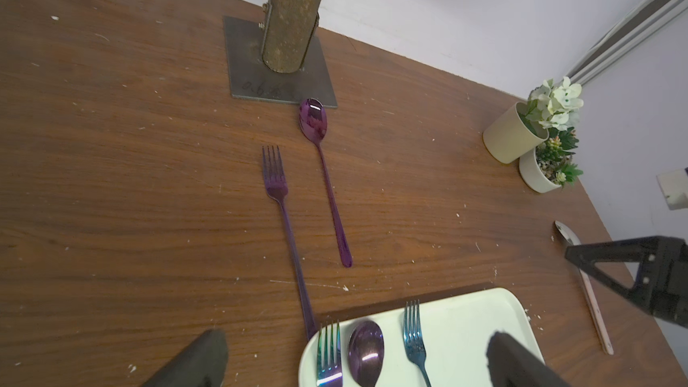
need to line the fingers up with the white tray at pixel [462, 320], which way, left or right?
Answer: Right, that's it.
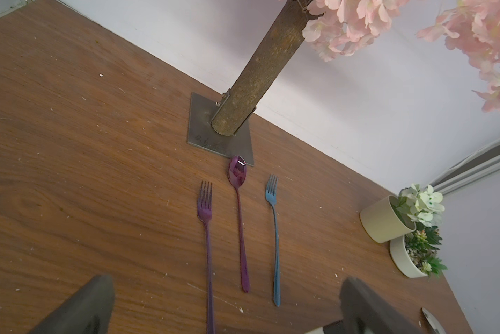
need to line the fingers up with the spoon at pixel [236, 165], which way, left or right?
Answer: Right, that's it.
